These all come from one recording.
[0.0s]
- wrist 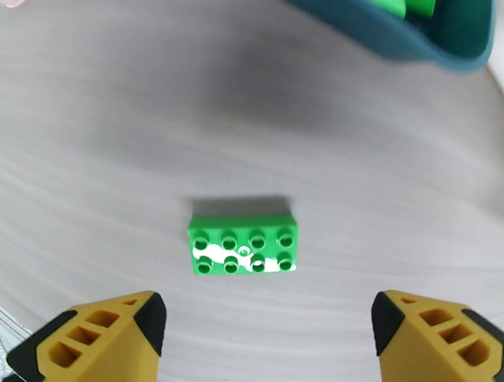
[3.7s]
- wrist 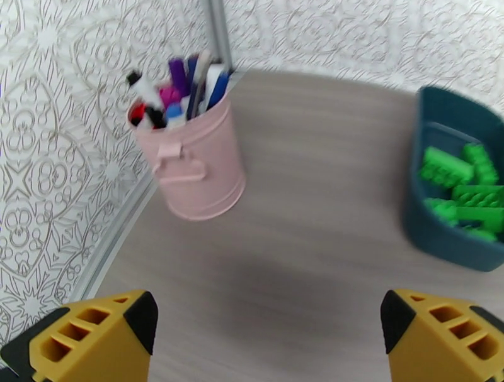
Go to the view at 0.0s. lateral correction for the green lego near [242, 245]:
left: 12 millimetres
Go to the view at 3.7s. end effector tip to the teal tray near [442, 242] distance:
174 millimetres
